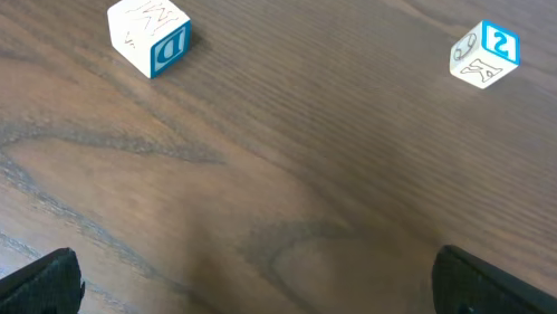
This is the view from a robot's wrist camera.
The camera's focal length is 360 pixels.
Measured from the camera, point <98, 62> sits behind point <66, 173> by 1 inch.
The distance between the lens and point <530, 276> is 9 inches.
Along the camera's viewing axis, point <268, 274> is 7 inches out.
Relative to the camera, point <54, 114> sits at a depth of 7 inches.
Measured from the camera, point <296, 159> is 8 inches away.
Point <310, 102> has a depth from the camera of 9 inches.
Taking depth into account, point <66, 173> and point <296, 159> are 5 inches apart.
